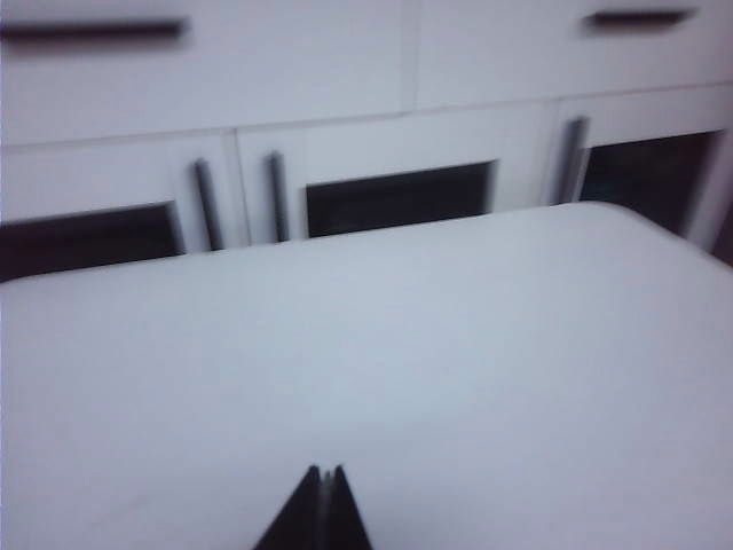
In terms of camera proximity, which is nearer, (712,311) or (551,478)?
(551,478)

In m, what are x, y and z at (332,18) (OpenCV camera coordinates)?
(-0.043, -0.253, 0.513)

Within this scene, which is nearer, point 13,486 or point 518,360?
point 13,486

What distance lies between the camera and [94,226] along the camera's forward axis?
53.6cm

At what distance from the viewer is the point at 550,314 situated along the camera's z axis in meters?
0.464

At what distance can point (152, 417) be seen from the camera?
1.168 ft

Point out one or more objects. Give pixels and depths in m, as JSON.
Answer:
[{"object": "table", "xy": [367, 367], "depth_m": 0.401}]

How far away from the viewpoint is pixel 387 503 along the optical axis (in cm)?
30.4

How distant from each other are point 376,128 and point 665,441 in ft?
1.364

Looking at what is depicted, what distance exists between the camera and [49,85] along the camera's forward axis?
1.503 ft

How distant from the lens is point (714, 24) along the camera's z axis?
68.4 centimetres

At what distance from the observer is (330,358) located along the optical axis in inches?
16.13

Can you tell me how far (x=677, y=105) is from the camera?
28.91 inches

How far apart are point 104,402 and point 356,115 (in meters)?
0.377

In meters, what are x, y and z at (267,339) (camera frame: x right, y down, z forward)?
(-0.090, 0.052, 0.428)

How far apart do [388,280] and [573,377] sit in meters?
0.192

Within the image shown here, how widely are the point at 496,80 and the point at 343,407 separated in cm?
43.7

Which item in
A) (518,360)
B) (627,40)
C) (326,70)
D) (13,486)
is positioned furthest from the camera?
(627,40)
